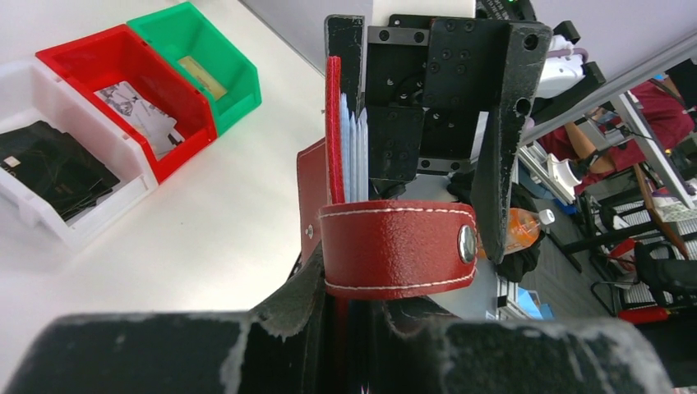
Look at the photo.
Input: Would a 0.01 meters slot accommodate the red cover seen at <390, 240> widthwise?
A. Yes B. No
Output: B
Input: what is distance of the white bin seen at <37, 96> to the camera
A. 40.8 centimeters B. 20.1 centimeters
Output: A
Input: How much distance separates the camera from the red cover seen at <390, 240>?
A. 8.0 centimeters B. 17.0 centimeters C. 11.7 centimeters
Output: A
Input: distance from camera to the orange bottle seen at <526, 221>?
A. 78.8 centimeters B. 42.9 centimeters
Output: A
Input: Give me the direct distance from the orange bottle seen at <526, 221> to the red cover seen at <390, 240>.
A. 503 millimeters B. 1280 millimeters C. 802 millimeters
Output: C
